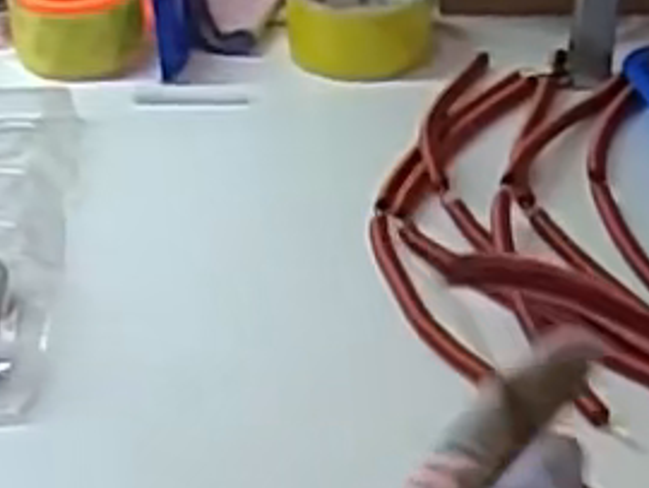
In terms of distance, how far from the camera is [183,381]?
0.969 meters

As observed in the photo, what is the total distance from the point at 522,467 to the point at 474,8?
0.698 m

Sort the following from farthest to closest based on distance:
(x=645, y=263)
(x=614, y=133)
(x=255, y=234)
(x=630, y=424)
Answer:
(x=255, y=234) → (x=614, y=133) → (x=645, y=263) → (x=630, y=424)

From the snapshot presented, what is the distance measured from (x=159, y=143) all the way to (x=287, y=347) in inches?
6.34

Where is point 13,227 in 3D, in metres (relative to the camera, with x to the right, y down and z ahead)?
(-0.166, -0.008, 0.797)

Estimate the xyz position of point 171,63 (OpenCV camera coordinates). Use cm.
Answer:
(-9.9, -11.7, 96.8)

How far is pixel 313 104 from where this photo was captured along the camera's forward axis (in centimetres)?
96.8

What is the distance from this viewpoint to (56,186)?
0.843 m

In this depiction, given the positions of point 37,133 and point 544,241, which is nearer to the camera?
point 544,241

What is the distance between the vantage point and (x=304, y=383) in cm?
98.8

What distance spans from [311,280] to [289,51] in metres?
0.157

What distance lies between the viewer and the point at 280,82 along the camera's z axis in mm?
970

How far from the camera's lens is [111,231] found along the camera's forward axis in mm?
941

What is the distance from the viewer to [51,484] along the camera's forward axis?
37.54 inches

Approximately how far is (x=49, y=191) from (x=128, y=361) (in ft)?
0.531

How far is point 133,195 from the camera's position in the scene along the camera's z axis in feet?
3.085

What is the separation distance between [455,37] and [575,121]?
0.160 meters

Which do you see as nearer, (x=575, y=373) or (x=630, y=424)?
(x=575, y=373)

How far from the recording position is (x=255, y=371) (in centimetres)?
98.2

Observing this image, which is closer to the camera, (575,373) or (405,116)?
(575,373)

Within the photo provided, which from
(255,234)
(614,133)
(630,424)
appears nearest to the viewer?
(630,424)

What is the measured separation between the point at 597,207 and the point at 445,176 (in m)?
0.089

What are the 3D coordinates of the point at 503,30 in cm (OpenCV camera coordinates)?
(13.1, -15.6, 106.7)
